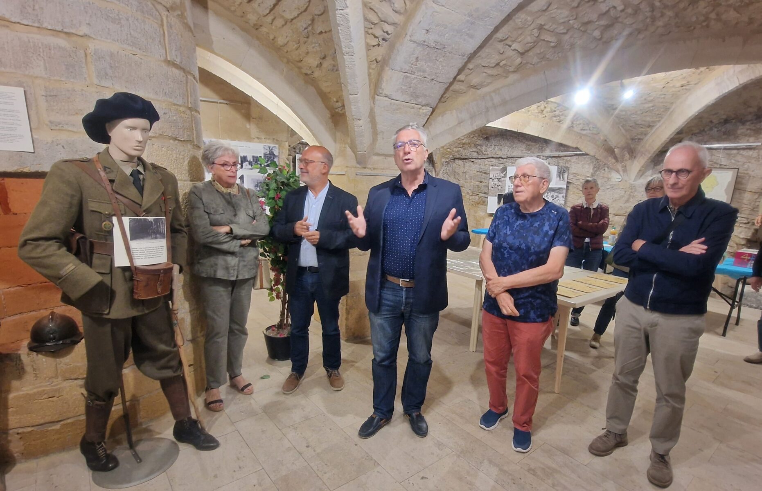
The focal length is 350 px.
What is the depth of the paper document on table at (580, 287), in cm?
299.2
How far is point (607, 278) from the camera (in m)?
3.361
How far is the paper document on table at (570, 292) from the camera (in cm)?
274.8
